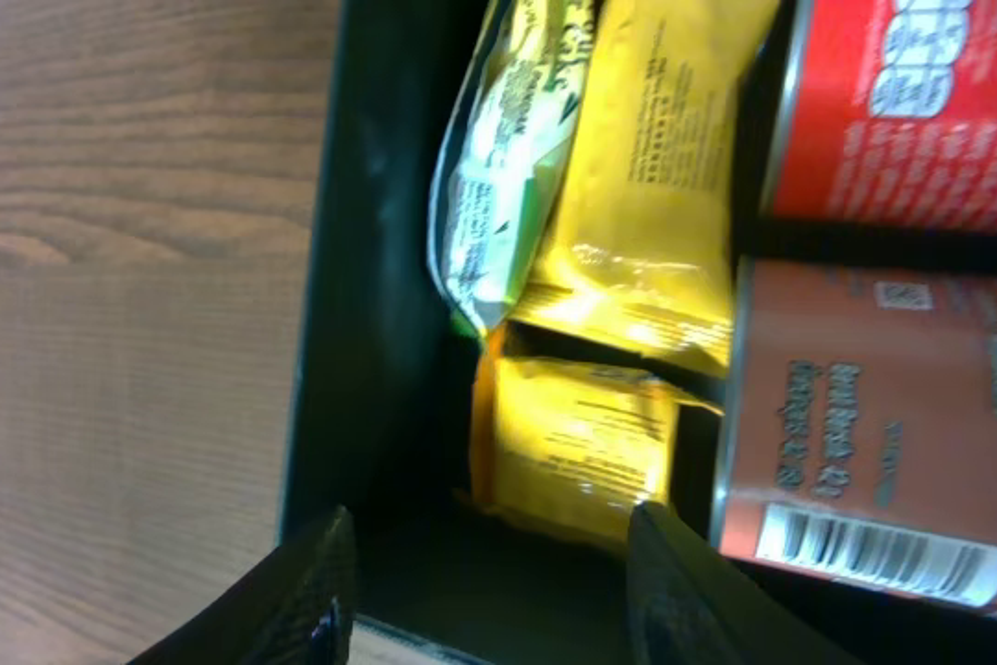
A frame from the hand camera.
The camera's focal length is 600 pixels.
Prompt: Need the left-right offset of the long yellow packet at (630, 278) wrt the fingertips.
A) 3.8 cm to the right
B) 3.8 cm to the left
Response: A

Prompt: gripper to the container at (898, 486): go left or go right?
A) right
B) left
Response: A

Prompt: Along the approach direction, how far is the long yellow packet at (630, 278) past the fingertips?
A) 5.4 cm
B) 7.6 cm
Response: B

